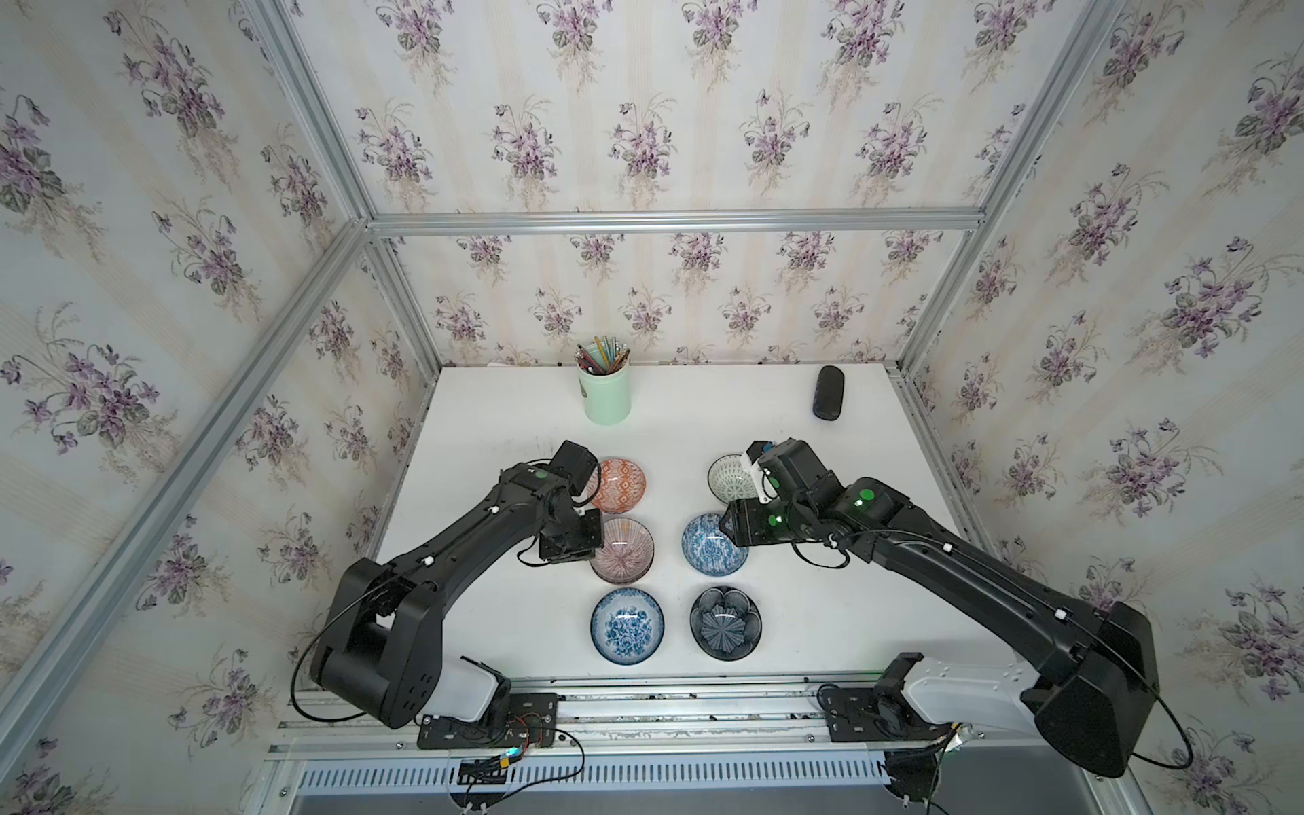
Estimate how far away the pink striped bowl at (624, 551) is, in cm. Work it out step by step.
Edge pixels: (613, 583), (636, 519)
Actual size ≈ 11.4 cm
Apparent size = √((636 - 613)² + (583 - 519)²) = 68 px
Focal length ≈ 500 px
Depth = focal length · actual size / apparent size = 500 · 11.4 / 68 = 83.8 cm
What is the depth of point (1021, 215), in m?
0.91
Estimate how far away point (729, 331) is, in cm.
121.3
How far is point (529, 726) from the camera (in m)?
0.74
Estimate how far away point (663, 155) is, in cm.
90.7
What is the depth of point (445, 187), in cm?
94.0
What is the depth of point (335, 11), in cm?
73.2
